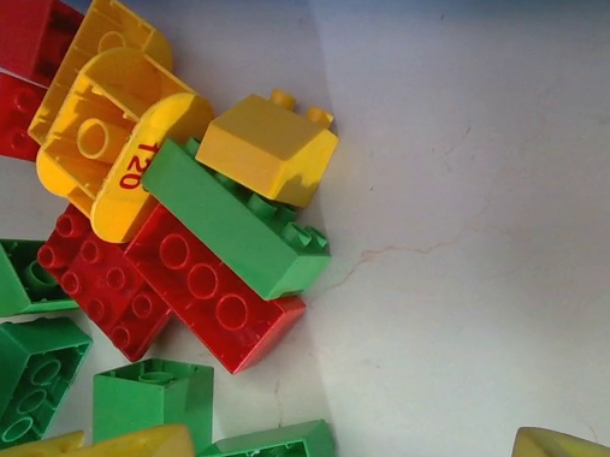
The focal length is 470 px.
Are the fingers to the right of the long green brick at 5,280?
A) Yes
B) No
A) Yes
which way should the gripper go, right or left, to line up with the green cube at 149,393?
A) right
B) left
B) left
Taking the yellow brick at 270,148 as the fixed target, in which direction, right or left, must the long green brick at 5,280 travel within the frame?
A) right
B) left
A) right
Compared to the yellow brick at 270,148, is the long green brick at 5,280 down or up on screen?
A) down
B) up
A) down
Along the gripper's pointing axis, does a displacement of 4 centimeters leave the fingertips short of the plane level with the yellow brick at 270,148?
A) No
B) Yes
B) Yes
